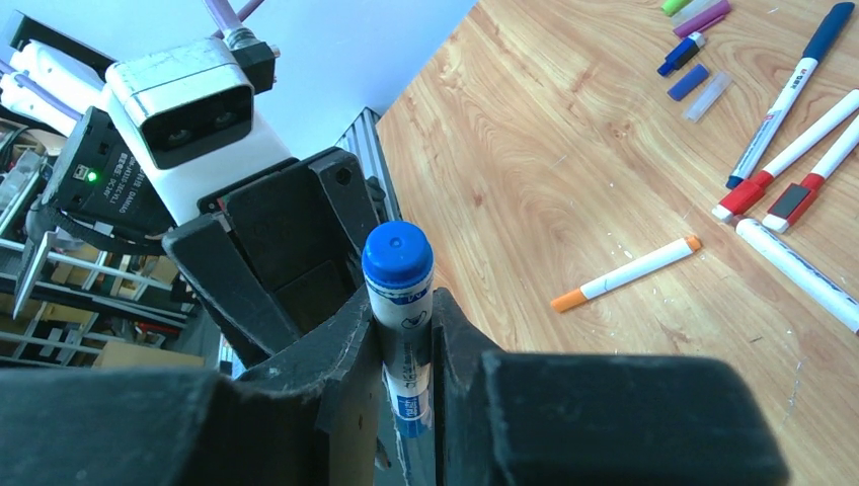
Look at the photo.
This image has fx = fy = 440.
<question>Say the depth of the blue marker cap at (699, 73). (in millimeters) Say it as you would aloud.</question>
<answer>Three hundred fifty-three millimetres</answer>
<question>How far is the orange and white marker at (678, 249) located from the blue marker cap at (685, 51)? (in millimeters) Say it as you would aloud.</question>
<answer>One hundred seventy-nine millimetres</answer>
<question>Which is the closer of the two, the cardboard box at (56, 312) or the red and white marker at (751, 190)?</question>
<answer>The red and white marker</answer>
